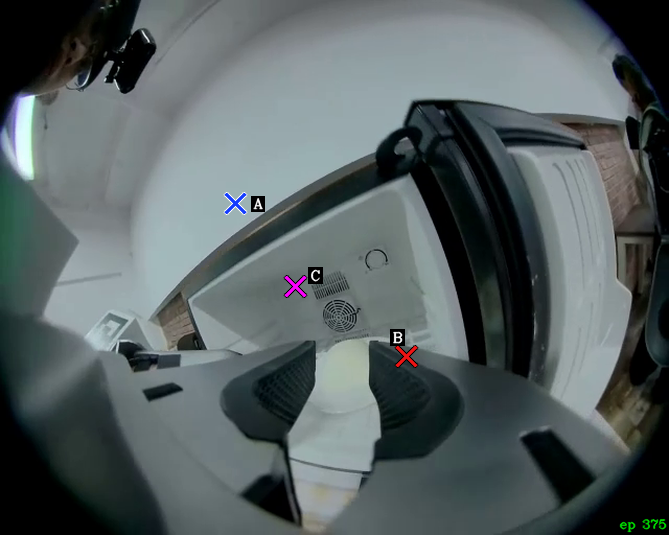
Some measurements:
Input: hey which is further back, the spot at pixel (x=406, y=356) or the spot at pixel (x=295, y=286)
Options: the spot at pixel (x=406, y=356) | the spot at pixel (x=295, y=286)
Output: the spot at pixel (x=295, y=286)
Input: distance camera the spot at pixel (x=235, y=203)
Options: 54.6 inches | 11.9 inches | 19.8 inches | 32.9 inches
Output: 19.8 inches
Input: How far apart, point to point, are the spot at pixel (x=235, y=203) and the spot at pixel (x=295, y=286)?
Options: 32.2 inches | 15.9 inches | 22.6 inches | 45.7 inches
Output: 15.9 inches
